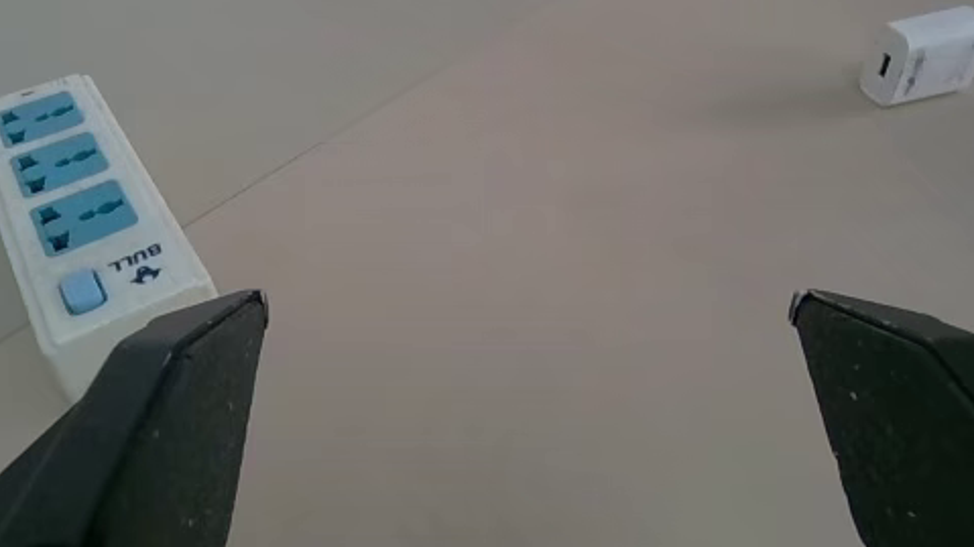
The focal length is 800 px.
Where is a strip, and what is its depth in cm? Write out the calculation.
Pixel: (86, 226)
Opposite edges: (10, 261), (150, 183)
Size in the image = sqrt((150 - 10)**2 + (261 - 183)**2) = 160 px
True size ~ 5.3 cm
Depth = focal length * true size / size in the image = 800 * 5.3 / 160 = 26.5 cm
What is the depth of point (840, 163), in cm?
34.0
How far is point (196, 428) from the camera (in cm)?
7.8
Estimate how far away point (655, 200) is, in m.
0.329
